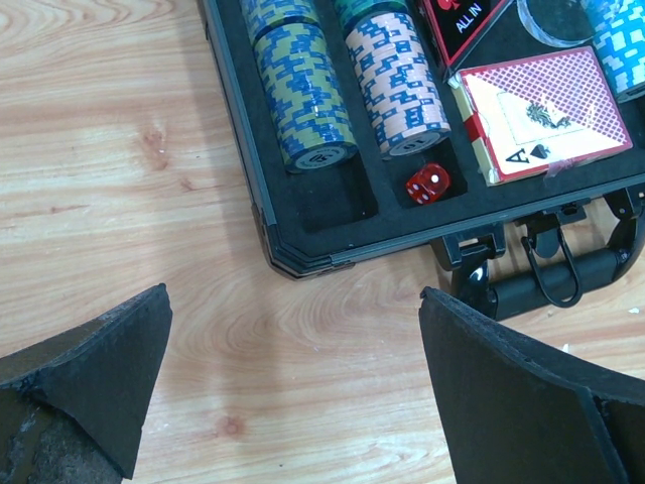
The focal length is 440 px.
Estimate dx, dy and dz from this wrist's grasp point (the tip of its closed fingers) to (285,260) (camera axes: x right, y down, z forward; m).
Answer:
(-0.008, -0.010, 0.063)

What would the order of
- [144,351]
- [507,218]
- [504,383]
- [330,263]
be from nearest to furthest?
[504,383], [144,351], [330,263], [507,218]

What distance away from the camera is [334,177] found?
245 millimetres

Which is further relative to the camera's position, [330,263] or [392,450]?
[392,450]

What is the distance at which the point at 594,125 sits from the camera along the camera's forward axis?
0.251 metres

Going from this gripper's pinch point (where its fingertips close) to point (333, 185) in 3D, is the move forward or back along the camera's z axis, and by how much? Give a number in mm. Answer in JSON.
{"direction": "forward", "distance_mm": 95}

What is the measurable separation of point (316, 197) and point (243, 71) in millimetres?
76

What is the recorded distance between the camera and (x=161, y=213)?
0.829 feet

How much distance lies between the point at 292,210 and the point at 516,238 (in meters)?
0.163

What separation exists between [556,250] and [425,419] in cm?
12.9

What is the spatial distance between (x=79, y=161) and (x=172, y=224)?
0.219 feet

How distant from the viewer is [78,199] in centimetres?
24.5

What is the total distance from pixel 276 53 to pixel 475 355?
0.572ft

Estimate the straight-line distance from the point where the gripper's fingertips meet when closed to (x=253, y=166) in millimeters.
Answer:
92

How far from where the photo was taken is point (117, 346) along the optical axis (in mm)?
101

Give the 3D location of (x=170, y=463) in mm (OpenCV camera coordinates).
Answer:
(-81, 118, 226)

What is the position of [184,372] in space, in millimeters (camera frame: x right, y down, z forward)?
(-77, 72, 237)

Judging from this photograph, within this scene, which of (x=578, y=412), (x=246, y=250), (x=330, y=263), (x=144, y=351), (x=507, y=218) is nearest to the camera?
(x=578, y=412)

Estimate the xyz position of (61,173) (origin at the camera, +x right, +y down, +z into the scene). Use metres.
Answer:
(-0.152, -0.040, 0.246)

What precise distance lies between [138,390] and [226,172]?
0.171 m

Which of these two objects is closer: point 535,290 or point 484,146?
point 484,146

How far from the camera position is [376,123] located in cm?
23.0

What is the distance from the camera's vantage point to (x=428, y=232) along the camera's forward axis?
22.7 cm

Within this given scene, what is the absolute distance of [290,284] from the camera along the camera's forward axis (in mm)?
259

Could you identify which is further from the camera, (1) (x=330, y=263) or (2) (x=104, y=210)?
(2) (x=104, y=210)

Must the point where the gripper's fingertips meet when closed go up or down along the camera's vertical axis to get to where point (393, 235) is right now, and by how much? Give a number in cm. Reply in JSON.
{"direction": "up", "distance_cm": 2.2}

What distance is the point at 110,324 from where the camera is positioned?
4.03 inches
